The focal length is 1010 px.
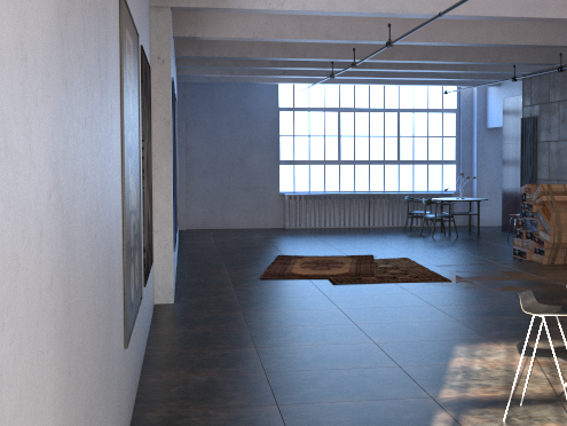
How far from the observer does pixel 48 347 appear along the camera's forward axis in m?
2.78

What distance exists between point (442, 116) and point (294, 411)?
19642mm

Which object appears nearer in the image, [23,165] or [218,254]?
[23,165]

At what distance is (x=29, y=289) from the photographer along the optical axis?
2451mm

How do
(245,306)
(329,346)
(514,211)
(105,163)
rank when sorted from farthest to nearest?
(514,211) → (245,306) → (329,346) → (105,163)

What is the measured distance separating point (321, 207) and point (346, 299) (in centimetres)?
1295

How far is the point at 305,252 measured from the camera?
1865 centimetres

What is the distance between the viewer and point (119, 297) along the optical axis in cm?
576

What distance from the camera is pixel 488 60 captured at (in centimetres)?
1815

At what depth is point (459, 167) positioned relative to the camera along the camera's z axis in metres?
25.8

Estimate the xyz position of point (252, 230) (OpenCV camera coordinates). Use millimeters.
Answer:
(-721, 426, 24486)

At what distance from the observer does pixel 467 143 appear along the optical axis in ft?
84.4

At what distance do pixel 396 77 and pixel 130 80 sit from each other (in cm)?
1540

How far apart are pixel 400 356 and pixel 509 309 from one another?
3004 millimetres

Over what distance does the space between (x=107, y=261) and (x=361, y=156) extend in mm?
20988

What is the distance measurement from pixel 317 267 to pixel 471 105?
37.3 ft

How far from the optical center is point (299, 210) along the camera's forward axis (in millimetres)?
25216

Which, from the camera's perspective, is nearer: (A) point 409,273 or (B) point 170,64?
(B) point 170,64

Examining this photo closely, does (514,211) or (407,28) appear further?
(514,211)

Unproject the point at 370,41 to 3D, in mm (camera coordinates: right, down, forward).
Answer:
(1306, -2572, 15198)

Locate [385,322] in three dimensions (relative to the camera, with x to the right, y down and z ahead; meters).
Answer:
(1.07, 1.15, 10.56)

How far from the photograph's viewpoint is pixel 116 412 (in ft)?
17.6

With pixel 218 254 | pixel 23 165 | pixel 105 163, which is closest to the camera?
pixel 23 165
